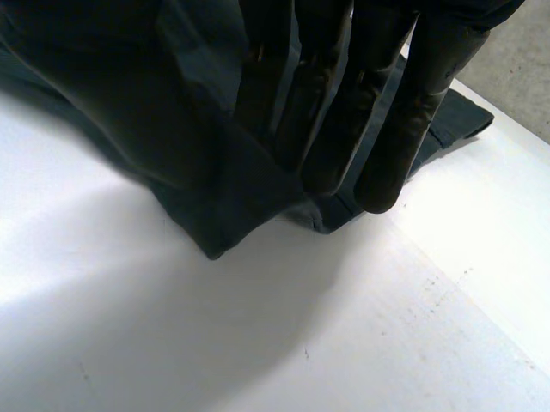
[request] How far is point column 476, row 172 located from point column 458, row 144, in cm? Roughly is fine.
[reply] ~5 cm
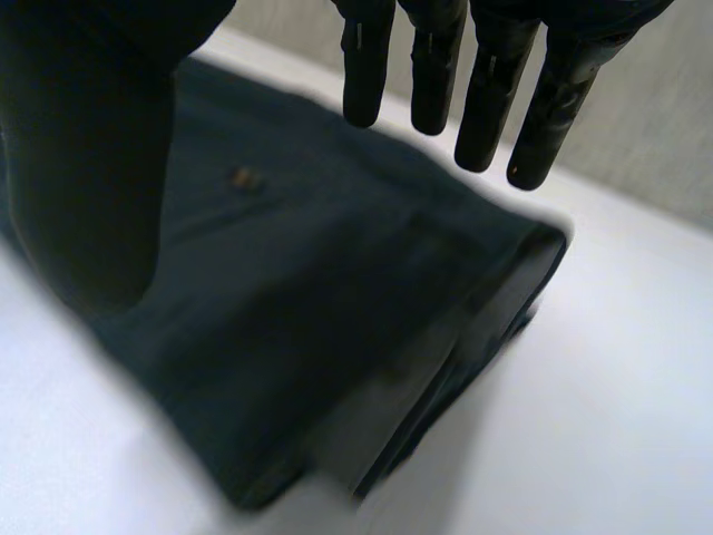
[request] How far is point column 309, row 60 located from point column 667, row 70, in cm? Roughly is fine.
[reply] ~51 cm
